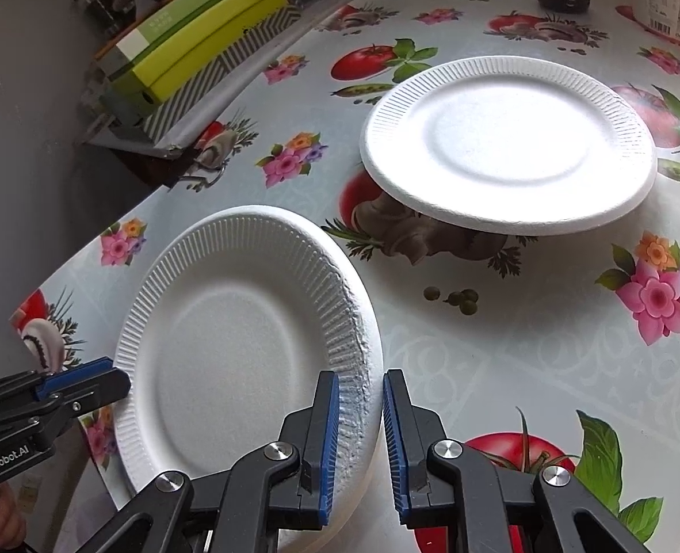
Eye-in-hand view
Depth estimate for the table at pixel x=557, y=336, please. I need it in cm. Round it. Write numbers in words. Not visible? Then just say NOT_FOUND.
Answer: Thirteen centimetres.
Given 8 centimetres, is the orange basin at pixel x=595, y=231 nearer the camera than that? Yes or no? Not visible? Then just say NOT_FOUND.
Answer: NOT_FOUND
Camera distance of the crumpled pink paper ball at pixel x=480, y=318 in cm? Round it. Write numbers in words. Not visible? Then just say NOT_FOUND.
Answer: NOT_FOUND
